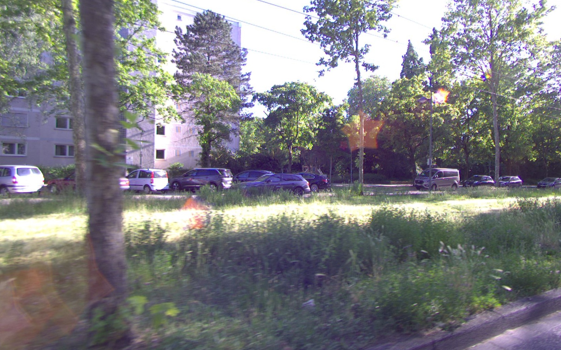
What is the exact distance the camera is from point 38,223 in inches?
289

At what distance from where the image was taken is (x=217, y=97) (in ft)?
92.6

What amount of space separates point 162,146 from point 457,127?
3534 centimetres

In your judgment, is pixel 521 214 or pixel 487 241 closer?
pixel 487 241

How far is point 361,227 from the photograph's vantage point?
658 centimetres

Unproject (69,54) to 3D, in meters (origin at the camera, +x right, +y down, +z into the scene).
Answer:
(-1.41, -0.78, 2.32)

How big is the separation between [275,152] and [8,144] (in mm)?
26295

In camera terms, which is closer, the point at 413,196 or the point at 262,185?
the point at 262,185

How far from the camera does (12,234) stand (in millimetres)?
6777

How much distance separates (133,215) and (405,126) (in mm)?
32430

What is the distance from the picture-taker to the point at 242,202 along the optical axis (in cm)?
1288

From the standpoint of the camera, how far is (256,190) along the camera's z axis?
1632 centimetres

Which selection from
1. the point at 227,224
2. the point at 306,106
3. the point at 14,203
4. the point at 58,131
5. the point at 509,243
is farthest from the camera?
the point at 58,131

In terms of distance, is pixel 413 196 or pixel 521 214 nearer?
pixel 521 214

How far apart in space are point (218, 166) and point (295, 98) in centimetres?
1119

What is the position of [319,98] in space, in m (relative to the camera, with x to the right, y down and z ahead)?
(3.54, -6.61, 30.39)

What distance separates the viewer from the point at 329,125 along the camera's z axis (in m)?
28.8

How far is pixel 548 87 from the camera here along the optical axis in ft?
98.2

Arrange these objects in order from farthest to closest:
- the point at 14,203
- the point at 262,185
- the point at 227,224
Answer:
the point at 262,185, the point at 14,203, the point at 227,224

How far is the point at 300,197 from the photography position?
14644 millimetres

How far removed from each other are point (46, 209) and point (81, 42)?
30.5 feet

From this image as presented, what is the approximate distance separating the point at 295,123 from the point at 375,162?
20244mm

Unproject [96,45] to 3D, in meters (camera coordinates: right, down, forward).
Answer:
(-1.30, -0.88, 2.43)
